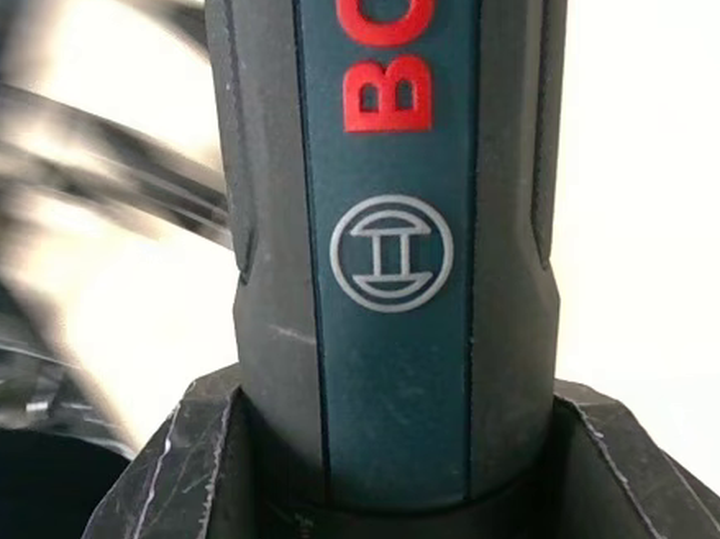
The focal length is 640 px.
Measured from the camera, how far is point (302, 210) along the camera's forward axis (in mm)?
63

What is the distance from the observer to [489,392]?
6.7cm

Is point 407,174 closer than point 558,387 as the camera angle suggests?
Yes

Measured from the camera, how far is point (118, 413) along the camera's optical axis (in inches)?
15.01

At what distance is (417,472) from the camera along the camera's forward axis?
68 millimetres

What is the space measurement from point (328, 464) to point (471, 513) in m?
0.017

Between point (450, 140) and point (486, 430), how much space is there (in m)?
0.030

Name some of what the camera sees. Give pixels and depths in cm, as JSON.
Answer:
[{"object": "electric screwdriver", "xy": [391, 167], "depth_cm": 6.1}]

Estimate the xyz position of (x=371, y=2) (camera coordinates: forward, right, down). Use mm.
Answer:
(59, 1, -24)

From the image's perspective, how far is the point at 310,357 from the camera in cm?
6.6

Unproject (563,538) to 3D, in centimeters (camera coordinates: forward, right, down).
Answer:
(7.5, 2.4, 3.2)

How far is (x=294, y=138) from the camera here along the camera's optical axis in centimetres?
6.2

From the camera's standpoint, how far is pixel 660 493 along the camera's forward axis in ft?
0.203

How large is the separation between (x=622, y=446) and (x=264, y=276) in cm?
4.2

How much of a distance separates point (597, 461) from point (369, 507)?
25 mm

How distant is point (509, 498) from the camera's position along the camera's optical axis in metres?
0.074
